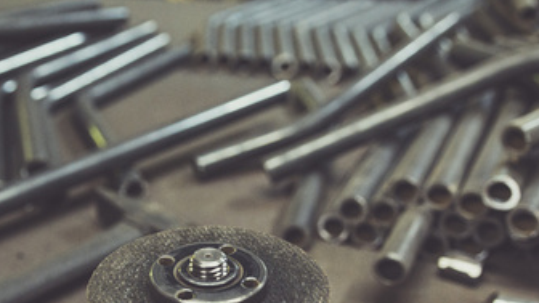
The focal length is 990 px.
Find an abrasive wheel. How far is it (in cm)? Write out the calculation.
Position in the image: (207, 294)
Endpoints: (89, 294), (326, 294)
Apparent size = 326 - 89 = 237 px
Physical size: about 10.1 cm
Distance from the camera = focal length * physical size / apparent size = 990 * 10.1 / 237 = 42.2 cm
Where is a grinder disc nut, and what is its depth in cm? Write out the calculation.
Position in the image: (207, 279)
Endpoints: (149, 281), (265, 278)
Apparent size = sqrt((265 - 149)^2 + (281 - 278)^2) = 116 px
Physical size: about 4.9 cm
Distance from the camera = focal length * physical size / apparent size = 990 * 4.9 / 116 = 41.8 cm
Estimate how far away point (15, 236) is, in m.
0.86
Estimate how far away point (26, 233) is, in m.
0.86
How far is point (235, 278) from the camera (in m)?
0.42
